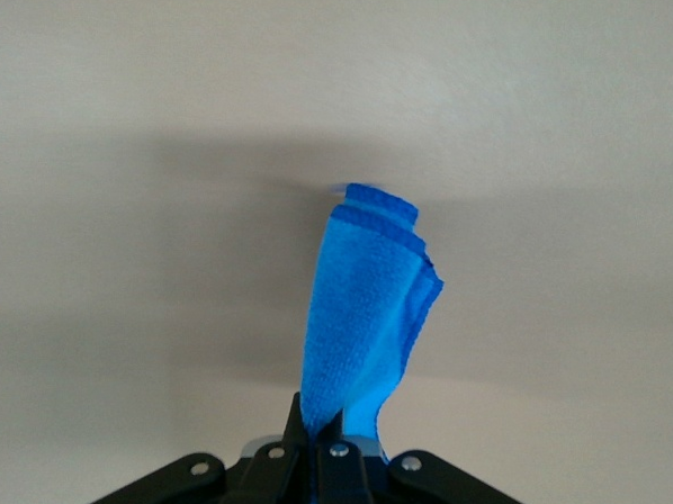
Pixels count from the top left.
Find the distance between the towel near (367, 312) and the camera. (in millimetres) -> Around 143 millimetres
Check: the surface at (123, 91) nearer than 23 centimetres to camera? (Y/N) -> N
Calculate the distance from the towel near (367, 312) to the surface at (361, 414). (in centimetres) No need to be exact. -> Around 3 centimetres
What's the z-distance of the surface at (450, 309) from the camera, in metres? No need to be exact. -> Around 0.32 metres
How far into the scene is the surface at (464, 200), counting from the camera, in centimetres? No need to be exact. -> Around 30 centimetres
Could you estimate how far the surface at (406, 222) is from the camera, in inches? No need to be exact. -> Around 10 inches
